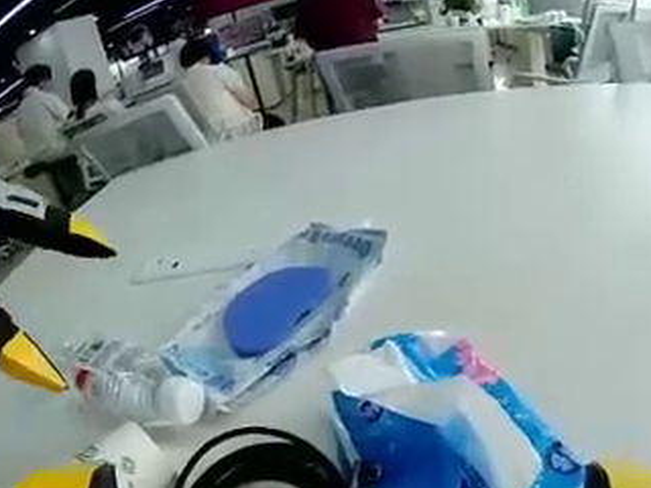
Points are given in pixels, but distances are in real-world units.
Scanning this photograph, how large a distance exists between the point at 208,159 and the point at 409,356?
0.842m

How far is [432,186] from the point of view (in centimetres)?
53.2

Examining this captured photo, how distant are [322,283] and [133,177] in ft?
2.885

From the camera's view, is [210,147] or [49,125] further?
[49,125]

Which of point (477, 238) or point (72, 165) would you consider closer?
point (477, 238)

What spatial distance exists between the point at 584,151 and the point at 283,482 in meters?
0.562

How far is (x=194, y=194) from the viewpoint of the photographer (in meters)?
0.760

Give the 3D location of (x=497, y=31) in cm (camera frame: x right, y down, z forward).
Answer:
(113.4, -145.2, 248.2)

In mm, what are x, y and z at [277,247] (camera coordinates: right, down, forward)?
(-54, 3, 489)

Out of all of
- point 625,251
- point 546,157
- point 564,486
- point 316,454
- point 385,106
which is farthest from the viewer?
point 385,106

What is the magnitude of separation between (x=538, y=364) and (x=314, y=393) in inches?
6.25

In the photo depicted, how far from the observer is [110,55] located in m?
3.134

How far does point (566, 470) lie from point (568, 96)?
823 millimetres

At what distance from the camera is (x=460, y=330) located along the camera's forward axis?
309mm

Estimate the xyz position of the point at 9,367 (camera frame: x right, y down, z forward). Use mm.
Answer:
(-202, 73, 211)

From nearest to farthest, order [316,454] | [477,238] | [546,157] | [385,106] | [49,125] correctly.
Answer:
[316,454]
[477,238]
[546,157]
[385,106]
[49,125]

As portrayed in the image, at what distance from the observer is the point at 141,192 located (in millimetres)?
901

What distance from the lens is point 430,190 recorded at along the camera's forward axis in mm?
525

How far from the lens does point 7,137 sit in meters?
2.852

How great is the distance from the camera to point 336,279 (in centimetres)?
38.9

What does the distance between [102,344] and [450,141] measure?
1.859ft

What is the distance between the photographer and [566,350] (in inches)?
10.26

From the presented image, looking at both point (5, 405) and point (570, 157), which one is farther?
point (570, 157)
